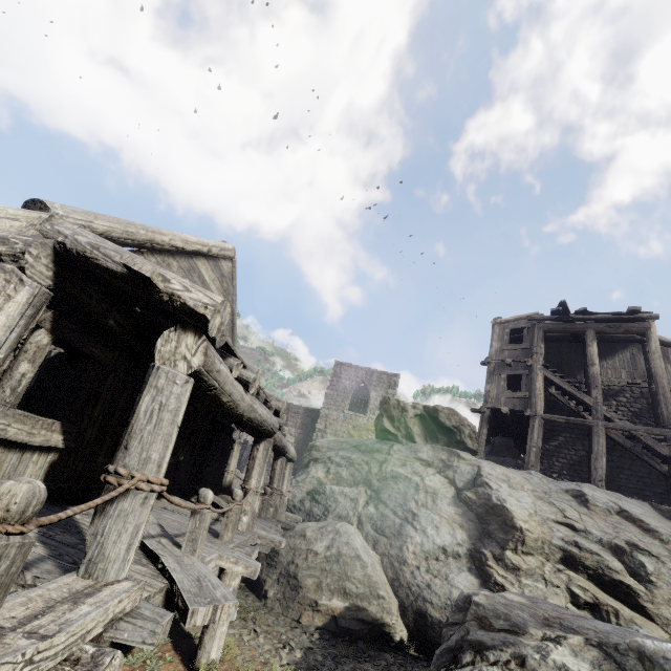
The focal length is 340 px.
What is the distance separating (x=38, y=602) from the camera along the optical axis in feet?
6.55

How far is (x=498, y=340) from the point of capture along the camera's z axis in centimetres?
1905

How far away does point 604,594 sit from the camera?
838 cm

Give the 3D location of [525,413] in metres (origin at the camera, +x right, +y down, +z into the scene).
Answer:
(9.14, 3.75, 16.11)

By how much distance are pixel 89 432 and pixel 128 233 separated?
3.11 meters

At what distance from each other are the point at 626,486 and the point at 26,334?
2077 centimetres

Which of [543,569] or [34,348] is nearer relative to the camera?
[34,348]

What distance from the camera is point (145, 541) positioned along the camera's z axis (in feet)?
12.5

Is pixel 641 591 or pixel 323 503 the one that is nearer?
pixel 641 591

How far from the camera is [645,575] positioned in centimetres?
839

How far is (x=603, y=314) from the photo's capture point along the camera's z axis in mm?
16656

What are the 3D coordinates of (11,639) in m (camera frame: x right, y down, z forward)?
(-1.60, 1.50, 1.65)

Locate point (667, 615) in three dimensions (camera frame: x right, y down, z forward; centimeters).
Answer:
(784, 663, 793)

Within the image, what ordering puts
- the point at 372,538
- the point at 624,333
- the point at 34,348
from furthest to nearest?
the point at 624,333 > the point at 372,538 > the point at 34,348

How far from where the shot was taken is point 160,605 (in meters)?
3.03

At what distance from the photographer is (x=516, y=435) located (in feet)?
65.7

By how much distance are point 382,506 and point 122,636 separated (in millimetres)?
10611

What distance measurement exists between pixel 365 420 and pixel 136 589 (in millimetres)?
26777

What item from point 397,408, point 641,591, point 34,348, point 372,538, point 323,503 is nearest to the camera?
point 34,348

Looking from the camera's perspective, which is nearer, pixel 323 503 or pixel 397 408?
pixel 323 503

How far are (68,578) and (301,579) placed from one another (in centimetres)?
815

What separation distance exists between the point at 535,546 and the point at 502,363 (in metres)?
10.8

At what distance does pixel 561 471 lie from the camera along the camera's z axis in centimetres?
1619
